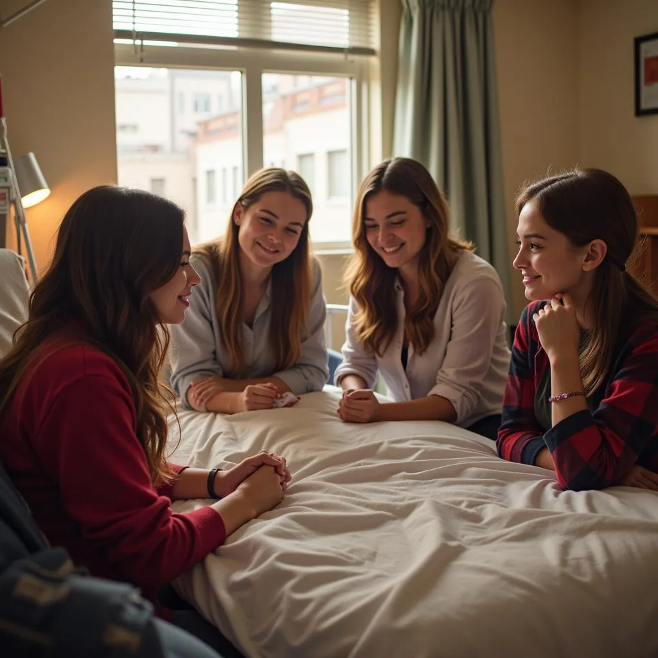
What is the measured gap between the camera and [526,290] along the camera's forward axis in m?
1.56

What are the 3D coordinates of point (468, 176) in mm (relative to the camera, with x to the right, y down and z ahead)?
(657, -720, 3600)

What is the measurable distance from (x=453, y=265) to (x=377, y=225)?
0.23m

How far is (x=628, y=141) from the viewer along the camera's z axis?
3738 millimetres

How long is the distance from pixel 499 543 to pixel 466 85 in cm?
285

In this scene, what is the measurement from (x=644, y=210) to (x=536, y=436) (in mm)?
2371

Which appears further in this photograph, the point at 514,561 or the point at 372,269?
the point at 372,269

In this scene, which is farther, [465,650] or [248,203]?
[248,203]

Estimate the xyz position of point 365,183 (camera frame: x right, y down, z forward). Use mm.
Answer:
(100, -403, 2109)

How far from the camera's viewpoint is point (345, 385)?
7.20 feet

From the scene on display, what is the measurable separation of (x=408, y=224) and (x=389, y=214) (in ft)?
0.19

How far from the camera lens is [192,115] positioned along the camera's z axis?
3.46 m

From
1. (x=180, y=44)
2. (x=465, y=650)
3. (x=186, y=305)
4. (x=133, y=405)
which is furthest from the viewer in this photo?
(x=180, y=44)

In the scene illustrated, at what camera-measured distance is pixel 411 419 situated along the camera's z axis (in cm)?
187

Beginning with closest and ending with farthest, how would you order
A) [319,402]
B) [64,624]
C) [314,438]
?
[64,624]
[314,438]
[319,402]

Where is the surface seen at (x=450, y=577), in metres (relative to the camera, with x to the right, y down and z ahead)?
(0.16, 0.32, 0.98)

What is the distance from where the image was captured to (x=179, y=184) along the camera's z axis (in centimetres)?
352

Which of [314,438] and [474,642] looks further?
[314,438]

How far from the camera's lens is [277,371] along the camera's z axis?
2172 mm

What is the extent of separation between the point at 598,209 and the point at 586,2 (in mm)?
2924

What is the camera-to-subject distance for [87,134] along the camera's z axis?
2.95 meters

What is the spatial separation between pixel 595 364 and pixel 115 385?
0.88 meters

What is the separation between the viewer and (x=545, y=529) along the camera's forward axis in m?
1.13
